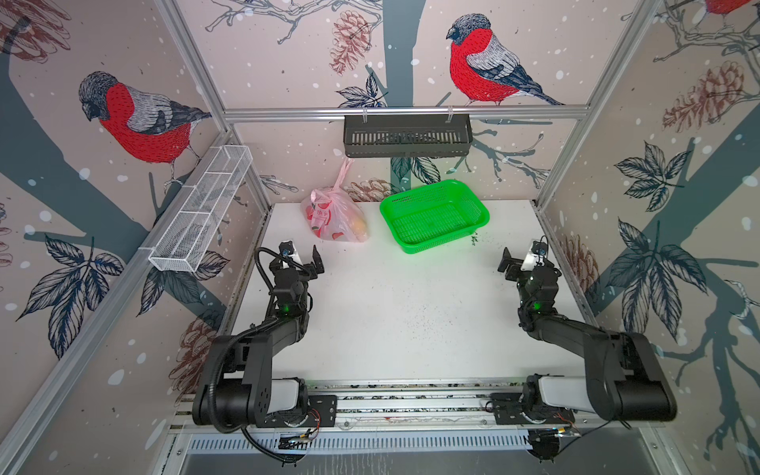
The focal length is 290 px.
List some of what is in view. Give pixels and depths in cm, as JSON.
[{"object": "white wire mesh shelf", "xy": [227, 164], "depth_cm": 94.7}]
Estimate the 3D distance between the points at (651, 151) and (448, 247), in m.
0.636
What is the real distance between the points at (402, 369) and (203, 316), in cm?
62.0
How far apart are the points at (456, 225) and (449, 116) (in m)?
0.432
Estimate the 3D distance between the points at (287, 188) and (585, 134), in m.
1.157
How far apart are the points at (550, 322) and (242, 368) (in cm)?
61.3
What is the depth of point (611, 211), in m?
0.881
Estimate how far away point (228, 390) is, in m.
0.431
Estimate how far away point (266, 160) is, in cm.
111.8
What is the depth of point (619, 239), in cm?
83.1
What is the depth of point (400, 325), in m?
0.903
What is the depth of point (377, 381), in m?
0.811
